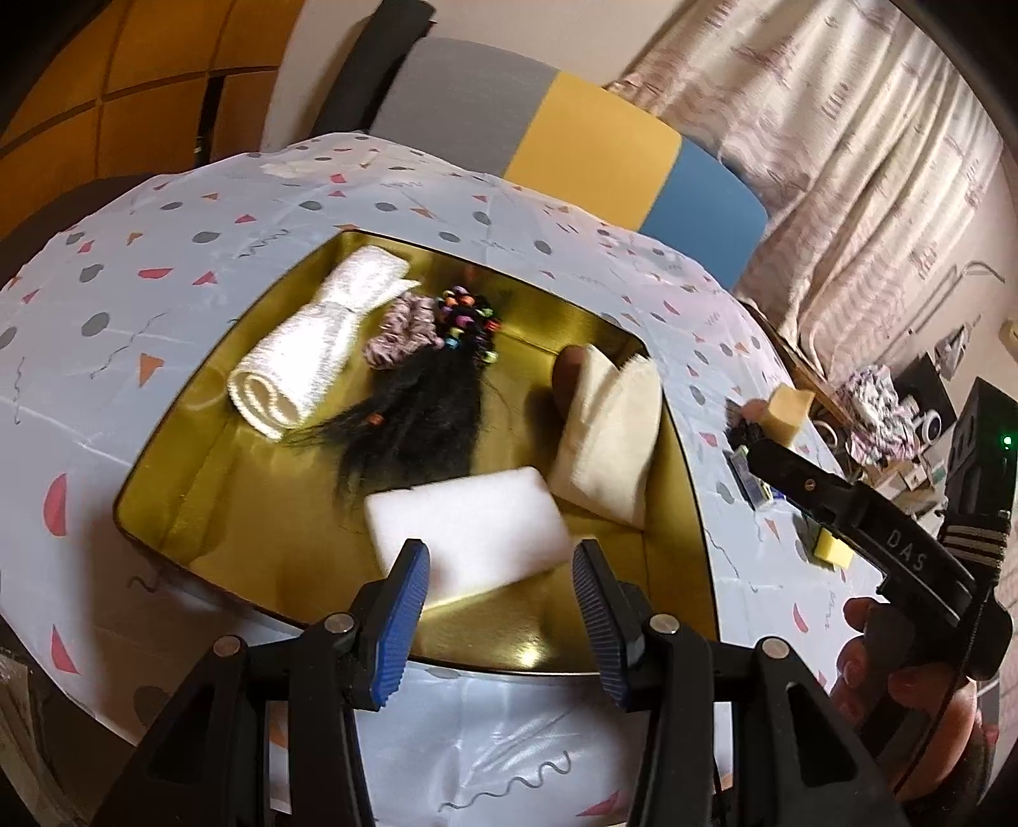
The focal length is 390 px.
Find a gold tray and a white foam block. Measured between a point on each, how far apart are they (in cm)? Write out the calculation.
Gold tray: at (242, 509), depth ~ 16.0 cm
White foam block: at (489, 532), depth ~ 18.5 cm
Gap in the image plane ~ 12.2 cm
Depth gap = 18.5 - 16.0 = 2.5 cm
Distance = sqrt(gap in the image plane**2 + depth gap**2) = sqrt(12.2**2 + 2.5**2) = 12.5 cm
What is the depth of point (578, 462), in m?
0.20
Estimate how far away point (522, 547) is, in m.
0.19
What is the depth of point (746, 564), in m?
0.29
